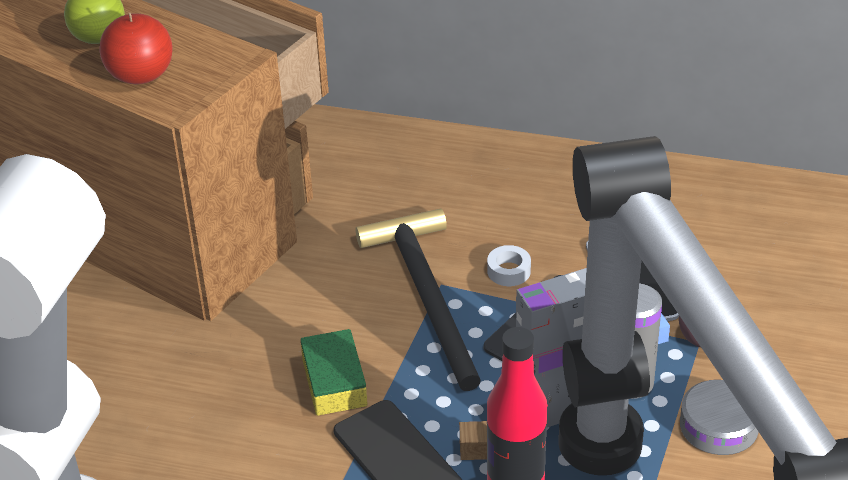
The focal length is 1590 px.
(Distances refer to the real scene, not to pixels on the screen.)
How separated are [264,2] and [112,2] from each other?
20.3 centimetres

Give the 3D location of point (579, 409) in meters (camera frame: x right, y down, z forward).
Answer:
(0.163, 0.178, 1.671)

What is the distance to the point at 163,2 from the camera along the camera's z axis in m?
2.009

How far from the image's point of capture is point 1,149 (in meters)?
1.924

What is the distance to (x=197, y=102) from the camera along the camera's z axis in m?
1.723

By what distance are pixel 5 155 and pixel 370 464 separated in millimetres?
610

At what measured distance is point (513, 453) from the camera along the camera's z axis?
1587mm

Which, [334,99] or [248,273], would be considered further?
[334,99]

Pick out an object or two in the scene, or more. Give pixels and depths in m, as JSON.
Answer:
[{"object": "sponge", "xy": [333, 372], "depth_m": 1.760}, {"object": "can", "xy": [715, 419], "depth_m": 1.696}]

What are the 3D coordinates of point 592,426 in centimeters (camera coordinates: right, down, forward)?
(17.6, 19.5, 166.4)

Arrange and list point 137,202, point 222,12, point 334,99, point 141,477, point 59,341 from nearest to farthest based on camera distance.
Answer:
1. point 59,341
2. point 141,477
3. point 137,202
4. point 222,12
5. point 334,99

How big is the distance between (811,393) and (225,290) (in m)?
0.684

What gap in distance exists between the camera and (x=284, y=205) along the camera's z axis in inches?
75.68

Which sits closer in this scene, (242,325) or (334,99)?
(242,325)

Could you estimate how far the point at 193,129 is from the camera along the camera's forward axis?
1.709m

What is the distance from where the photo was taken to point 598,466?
5.491ft

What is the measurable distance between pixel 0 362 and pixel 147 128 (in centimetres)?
40.3

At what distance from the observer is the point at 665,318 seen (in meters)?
1.851
